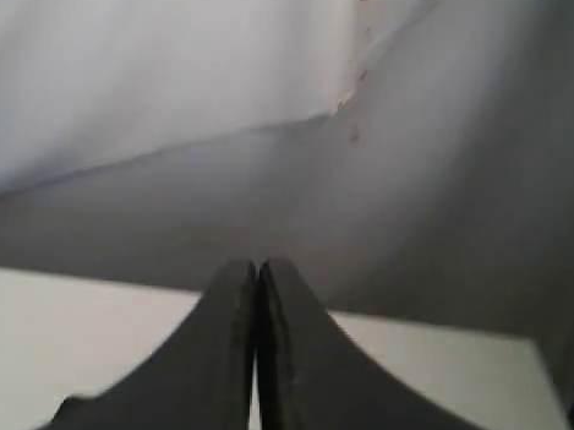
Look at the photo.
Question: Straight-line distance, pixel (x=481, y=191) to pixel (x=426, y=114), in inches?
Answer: about 6.8 in

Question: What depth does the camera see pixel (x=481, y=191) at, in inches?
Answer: about 41.2 in

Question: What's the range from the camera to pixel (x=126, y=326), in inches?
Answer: about 30.9 in

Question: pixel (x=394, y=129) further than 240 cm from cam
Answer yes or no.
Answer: no

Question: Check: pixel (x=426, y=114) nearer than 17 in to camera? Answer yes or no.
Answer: no

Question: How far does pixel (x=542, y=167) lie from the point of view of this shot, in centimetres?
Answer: about 101.1 cm

